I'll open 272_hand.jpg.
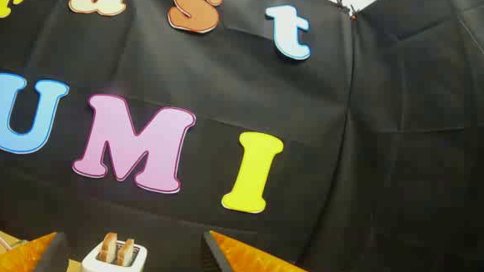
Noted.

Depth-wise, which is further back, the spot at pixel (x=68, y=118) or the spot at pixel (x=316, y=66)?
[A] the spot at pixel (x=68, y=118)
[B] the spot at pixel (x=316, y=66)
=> B
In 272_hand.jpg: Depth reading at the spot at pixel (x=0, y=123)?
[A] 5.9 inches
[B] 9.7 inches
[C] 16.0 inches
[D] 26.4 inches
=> D
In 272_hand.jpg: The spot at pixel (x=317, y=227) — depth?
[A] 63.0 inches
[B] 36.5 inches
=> B
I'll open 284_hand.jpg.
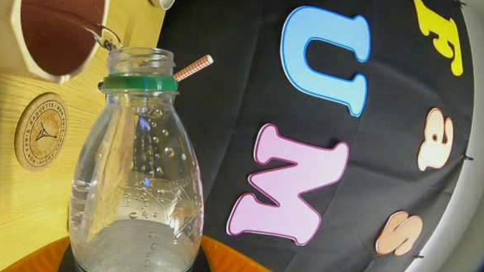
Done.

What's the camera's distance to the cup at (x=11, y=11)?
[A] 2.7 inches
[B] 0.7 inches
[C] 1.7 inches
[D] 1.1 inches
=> A
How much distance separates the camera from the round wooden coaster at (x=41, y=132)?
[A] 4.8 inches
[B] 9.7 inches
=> B
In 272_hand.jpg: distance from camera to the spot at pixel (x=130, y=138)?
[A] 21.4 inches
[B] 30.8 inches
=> B
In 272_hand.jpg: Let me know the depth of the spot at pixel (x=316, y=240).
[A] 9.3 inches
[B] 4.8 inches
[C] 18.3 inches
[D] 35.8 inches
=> D
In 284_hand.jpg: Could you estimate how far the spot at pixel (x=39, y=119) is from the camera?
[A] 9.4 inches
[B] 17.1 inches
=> A
